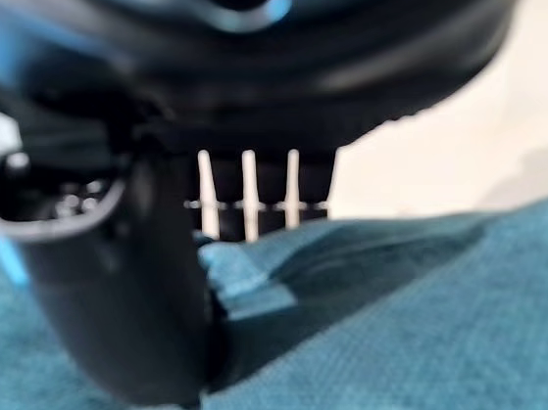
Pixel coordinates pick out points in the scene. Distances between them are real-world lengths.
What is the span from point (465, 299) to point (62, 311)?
0.100 m

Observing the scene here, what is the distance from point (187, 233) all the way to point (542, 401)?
89mm

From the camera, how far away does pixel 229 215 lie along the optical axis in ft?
0.476

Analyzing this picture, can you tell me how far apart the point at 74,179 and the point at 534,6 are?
1.500 ft

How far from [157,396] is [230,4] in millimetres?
103

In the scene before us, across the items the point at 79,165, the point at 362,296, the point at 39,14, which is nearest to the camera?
the point at 39,14

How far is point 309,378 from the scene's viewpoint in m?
0.079

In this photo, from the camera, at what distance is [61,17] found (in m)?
0.042

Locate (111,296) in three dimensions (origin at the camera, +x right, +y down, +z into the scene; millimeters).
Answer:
(-36, 20, 64)

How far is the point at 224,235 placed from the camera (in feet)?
0.487

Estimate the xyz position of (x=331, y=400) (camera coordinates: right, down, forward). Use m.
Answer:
(0.015, 0.050, 0.075)

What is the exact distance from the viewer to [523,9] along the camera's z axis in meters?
0.328

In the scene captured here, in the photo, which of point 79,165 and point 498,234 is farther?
point 498,234

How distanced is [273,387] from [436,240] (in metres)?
0.069

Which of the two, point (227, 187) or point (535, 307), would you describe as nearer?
point (535, 307)

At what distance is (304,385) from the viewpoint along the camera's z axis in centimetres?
7.9

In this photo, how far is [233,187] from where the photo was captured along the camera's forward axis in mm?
142

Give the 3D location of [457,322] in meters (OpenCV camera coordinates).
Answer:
(0.047, 0.030, 0.077)

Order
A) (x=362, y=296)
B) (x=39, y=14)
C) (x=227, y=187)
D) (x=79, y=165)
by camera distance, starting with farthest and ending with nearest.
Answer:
(x=227, y=187), (x=362, y=296), (x=79, y=165), (x=39, y=14)

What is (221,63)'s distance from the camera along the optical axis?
1.86 inches

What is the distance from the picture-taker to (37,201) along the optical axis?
0.210 feet

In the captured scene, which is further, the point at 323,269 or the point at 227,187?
the point at 227,187

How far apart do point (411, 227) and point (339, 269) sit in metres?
0.032
